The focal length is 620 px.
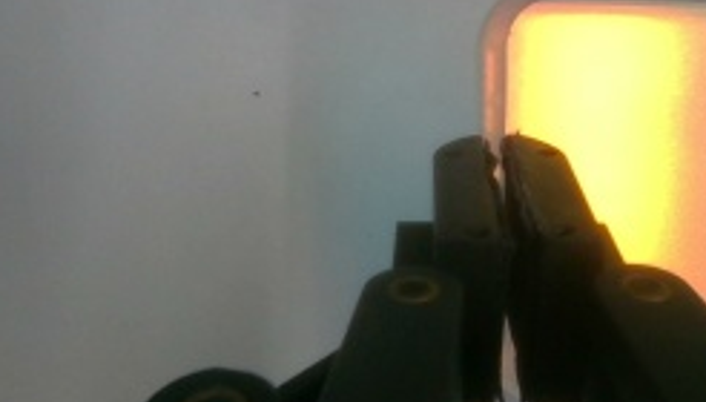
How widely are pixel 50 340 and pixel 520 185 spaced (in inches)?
4.44

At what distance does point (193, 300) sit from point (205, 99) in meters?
0.05

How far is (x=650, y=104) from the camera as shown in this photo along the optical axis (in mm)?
87

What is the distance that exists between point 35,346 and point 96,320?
0.01 meters

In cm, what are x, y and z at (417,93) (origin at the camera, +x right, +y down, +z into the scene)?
(1.9, -3.1, 17.4)

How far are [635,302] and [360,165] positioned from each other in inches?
4.26

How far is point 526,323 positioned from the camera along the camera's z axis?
78mm

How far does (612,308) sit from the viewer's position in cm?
6.5

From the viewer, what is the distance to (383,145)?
0.17m

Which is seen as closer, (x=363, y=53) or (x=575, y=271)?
(x=575, y=271)

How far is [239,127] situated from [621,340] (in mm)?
119

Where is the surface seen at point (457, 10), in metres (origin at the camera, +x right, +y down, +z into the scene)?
(0.032, -0.058, 0.182)

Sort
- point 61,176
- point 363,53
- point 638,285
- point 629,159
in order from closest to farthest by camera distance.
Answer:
point 638,285 → point 629,159 → point 61,176 → point 363,53

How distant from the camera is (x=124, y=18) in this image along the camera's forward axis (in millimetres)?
160

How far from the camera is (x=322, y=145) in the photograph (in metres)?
0.17

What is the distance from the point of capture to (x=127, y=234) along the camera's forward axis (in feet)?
0.50

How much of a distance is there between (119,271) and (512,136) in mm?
101

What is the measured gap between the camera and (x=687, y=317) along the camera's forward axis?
0.203 feet

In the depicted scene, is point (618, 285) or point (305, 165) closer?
point (618, 285)

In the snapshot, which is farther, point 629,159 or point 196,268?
point 196,268

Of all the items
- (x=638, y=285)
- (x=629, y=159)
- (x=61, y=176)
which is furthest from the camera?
(x=61, y=176)

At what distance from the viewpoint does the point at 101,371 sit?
14.7 centimetres

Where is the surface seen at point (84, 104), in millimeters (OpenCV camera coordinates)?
(-63, -23, 155)
